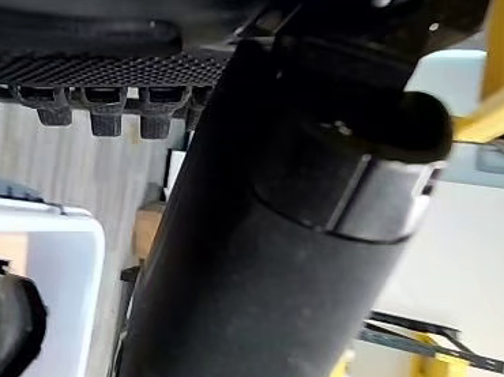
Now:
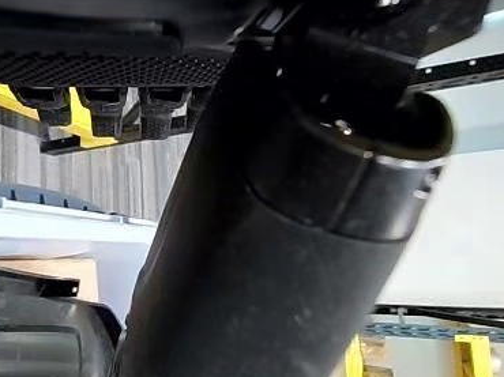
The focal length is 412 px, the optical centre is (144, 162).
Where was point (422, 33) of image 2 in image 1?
on the gripper
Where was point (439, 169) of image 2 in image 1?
on the gripper
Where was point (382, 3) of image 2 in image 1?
on the gripper
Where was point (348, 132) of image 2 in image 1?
on the gripper
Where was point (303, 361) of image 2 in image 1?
on the gripper
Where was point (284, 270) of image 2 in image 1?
on the gripper
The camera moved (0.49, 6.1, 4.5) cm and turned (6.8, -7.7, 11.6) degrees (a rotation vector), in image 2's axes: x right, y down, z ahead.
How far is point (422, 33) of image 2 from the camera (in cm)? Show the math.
Same point in image 1: it moves with the camera, so can't triangulate
Estimated depth ≈ 5.2 cm
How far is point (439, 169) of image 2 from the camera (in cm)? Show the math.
Same point in image 1: it moves with the camera, so can't triangulate
Estimated depth ≈ 4.9 cm
